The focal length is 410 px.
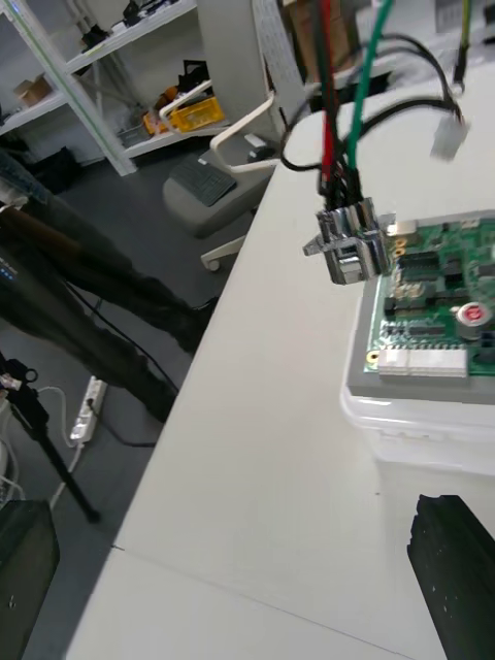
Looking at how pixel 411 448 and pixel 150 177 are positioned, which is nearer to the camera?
pixel 411 448

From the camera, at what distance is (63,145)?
3.51m

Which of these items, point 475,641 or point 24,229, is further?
point 24,229

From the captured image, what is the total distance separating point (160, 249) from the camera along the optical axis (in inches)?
90.68

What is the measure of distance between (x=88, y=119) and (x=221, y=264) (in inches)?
75.28

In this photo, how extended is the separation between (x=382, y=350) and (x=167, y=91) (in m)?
3.06

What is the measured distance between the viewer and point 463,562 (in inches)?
3.28

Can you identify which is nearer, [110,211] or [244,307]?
[244,307]

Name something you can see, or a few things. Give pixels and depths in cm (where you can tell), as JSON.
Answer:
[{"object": "board", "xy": [443, 309], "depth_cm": 26.9}, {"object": "socket", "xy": [352, 242]}]

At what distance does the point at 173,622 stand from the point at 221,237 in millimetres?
1884

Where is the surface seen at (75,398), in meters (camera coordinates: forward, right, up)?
(1.850, -0.771, -0.323)

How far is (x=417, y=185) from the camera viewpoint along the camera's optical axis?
58.5 centimetres

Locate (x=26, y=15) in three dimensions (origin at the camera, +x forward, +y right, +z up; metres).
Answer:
(2.509, -1.363, 1.960)

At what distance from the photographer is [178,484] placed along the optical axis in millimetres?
442

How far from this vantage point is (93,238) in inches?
40.92

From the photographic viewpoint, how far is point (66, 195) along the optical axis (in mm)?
3560

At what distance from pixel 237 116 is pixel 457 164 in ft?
2.79

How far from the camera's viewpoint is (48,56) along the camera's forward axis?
266.3 cm
